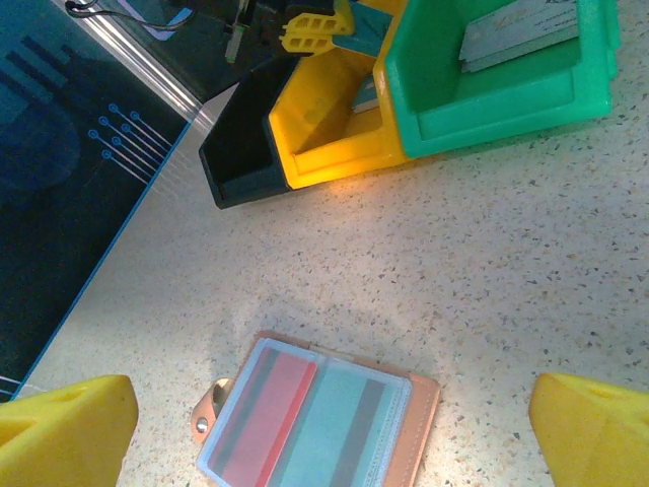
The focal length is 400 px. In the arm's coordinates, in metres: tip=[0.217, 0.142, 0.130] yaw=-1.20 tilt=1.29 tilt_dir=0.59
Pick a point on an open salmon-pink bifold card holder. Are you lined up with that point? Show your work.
Open salmon-pink bifold card holder: pixel (424, 431)
Spot straight below the gripper: below the image
Error right in the image ≈ -0.030 m
Error up in the image ≈ 0.029 m
Image right, in the arm's axes = (cos(yaw), sin(yaw)) = (cos(-1.20), sin(-1.20)) = (0.362, -0.932)
Image up, in the arm's axes = (-sin(yaw), cos(yaw)) = (0.932, 0.362)
Move = error right · image right + error up · image up = -0.030 · (0.362, -0.932) + 0.029 · (0.932, 0.362) = (0.016, 0.038) m
Goal = tip + move = (0.217, 0.142) + (0.016, 0.038) = (0.233, 0.180) m
Length of the move = √(0.016² + 0.038²) = 0.041 m
Lined up (within 0.02 m)? 0.041 ≥ 0.02, so no
